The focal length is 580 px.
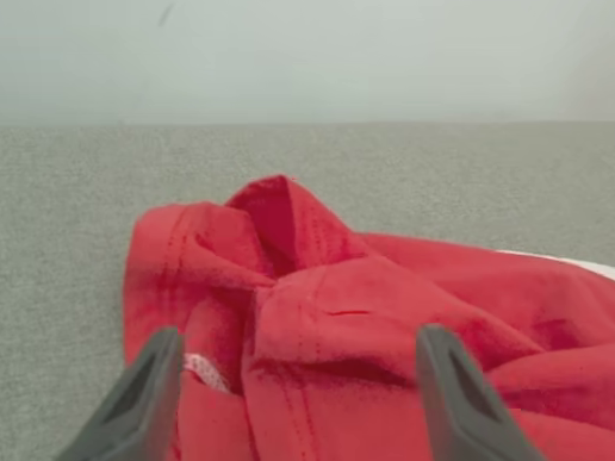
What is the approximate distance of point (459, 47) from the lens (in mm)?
586

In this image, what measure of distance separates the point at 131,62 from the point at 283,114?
14.4 cm

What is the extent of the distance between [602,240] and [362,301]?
0.863 ft

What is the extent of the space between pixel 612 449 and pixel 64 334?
18.3 centimetres

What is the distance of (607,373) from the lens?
189 millimetres

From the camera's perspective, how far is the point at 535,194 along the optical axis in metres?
0.398

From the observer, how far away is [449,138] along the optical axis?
17.29 inches

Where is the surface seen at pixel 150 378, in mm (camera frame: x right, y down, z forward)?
(-25, 24, 90)

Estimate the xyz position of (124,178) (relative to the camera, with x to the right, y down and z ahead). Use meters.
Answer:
(-0.088, -0.025, 0.284)

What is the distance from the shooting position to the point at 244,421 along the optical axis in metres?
0.158

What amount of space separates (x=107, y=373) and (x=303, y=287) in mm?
77

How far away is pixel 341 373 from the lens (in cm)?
16.7

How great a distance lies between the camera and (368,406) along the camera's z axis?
16.2 centimetres

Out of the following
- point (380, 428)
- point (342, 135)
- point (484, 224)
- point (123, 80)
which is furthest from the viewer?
point (123, 80)

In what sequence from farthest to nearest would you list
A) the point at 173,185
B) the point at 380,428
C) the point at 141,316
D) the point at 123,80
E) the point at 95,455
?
the point at 123,80 → the point at 173,185 → the point at 141,316 → the point at 380,428 → the point at 95,455

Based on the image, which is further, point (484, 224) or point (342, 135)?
point (342, 135)

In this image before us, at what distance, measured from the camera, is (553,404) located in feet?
0.625

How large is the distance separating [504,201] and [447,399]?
1.019ft

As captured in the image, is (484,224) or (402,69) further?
(402,69)

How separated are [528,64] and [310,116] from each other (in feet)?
0.814

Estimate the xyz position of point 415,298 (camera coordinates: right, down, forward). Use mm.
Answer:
(35, 22, 186)

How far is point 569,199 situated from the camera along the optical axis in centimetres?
41.0
